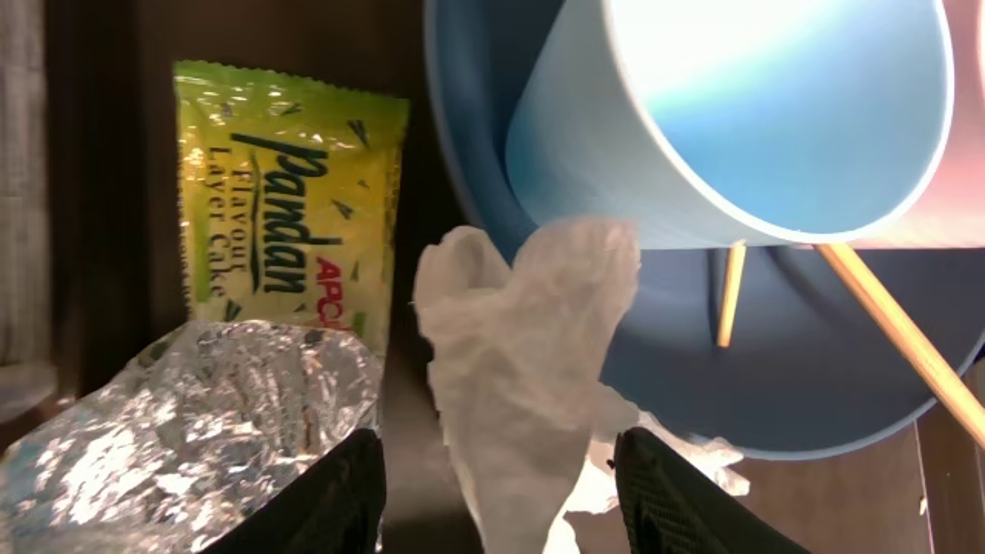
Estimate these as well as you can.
the yellow-green packet at column 288, row 139 width estimate: 5 centimeters
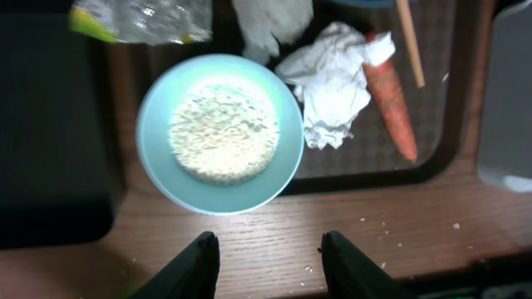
the small pale blue bowl at column 211, row 199 width estimate: 12 centimeters
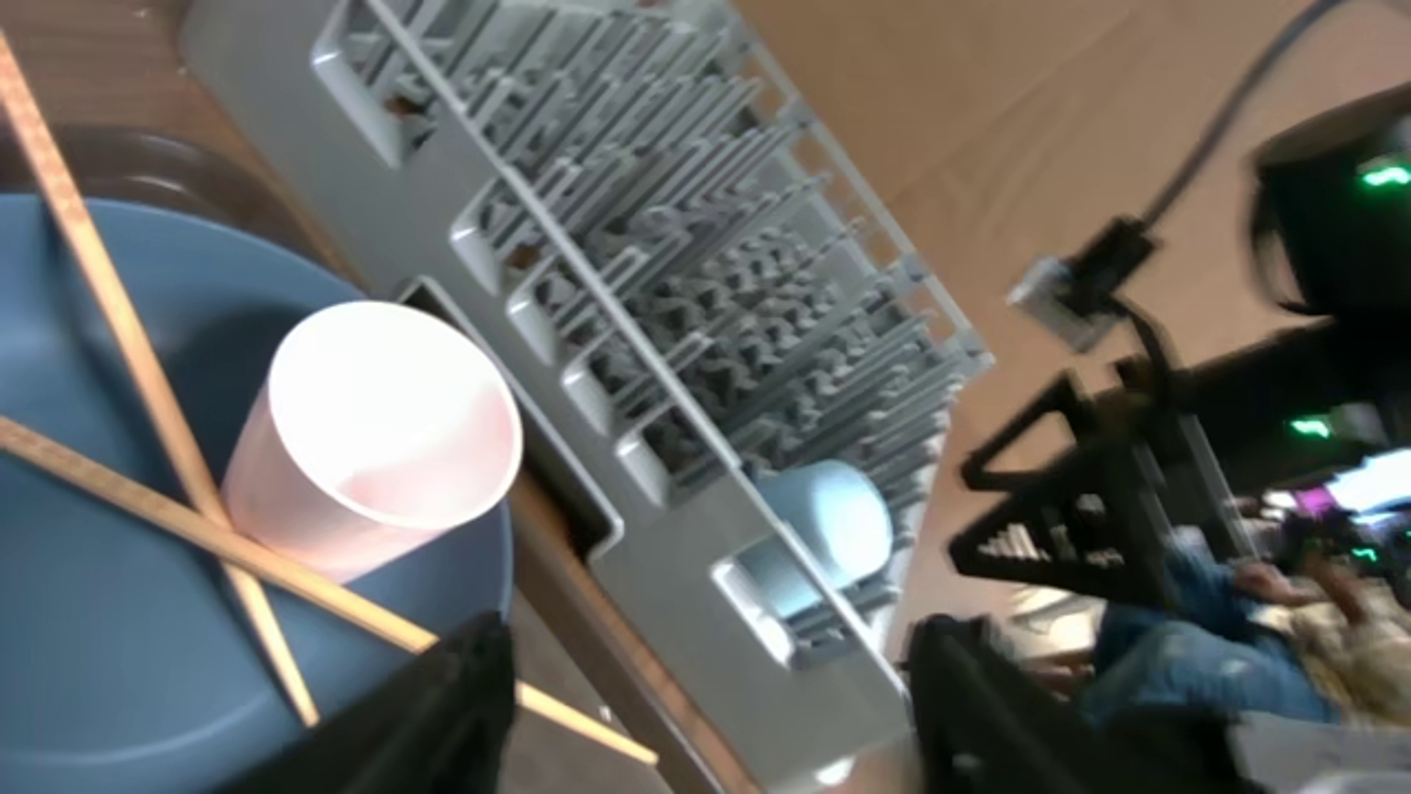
the cup at column 380, row 448 width estimate: 7 centimeters
